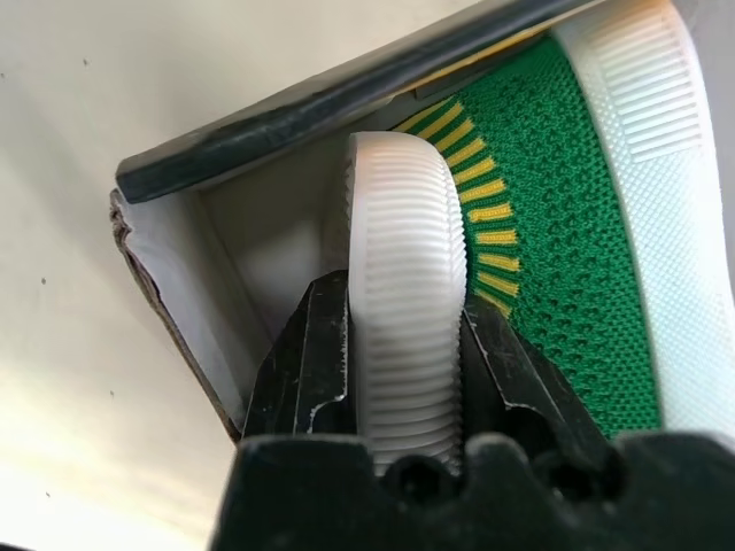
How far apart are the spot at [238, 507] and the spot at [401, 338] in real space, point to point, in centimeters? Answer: 3.5 centimeters
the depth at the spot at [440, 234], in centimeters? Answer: 7.9 centimeters
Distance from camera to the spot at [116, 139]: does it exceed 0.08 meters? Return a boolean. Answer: true
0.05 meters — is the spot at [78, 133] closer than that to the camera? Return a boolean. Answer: false
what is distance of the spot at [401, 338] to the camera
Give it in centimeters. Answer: 7.5 centimeters
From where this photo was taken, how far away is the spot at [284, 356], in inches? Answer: 2.7 inches
